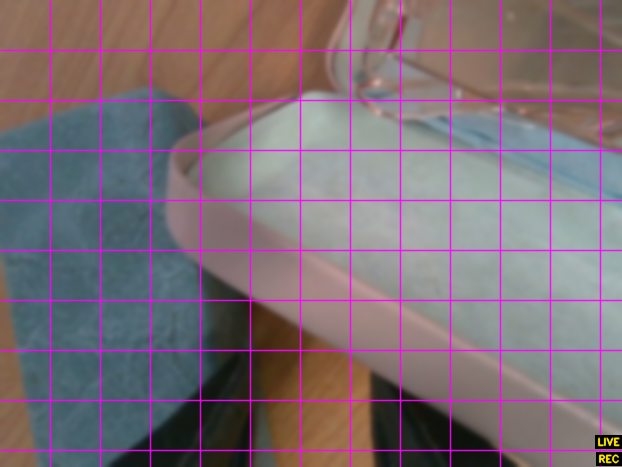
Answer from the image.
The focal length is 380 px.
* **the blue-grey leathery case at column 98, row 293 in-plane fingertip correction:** 61 mm left, 11 mm up
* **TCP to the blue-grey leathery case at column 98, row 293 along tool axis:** 18 mm
